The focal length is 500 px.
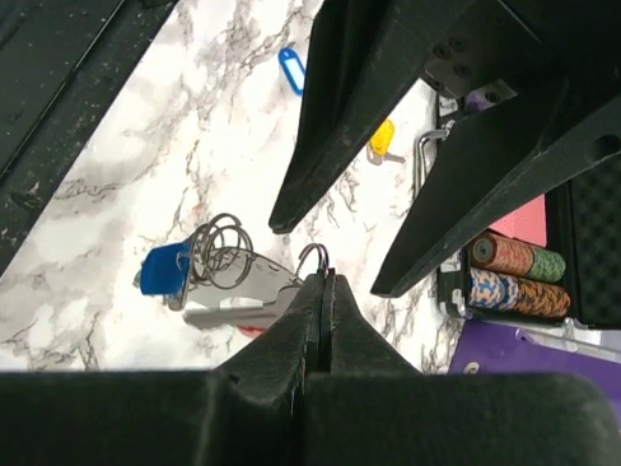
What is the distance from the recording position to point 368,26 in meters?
0.145

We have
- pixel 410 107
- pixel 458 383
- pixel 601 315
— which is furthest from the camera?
pixel 601 315

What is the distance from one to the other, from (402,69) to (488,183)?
0.045 m

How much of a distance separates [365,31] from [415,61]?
0.030 metres

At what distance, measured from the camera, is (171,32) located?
409 millimetres

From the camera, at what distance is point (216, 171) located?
16.22 inches

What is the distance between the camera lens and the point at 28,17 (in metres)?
0.352

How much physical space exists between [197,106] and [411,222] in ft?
0.950

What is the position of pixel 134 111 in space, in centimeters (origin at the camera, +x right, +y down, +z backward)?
(-13.2, -9.1, -38.2)

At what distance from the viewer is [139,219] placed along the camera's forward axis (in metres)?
0.371

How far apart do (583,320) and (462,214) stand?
0.560 m

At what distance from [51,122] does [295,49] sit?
22.7cm

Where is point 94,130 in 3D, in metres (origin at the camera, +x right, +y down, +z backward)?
(-0.155, -0.074, -0.369)

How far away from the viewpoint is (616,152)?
0.130 m

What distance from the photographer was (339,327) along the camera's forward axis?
0.334ft

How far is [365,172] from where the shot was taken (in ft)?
1.648

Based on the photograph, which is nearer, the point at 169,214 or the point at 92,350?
the point at 92,350

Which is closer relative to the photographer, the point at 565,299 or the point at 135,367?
the point at 135,367

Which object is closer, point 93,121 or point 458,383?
point 458,383

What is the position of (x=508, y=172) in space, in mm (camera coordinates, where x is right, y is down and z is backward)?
(57, -17, -139)

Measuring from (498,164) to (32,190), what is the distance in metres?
0.322

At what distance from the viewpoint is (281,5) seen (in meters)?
0.478

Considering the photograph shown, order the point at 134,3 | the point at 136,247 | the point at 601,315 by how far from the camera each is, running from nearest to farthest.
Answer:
the point at 136,247 < the point at 134,3 < the point at 601,315
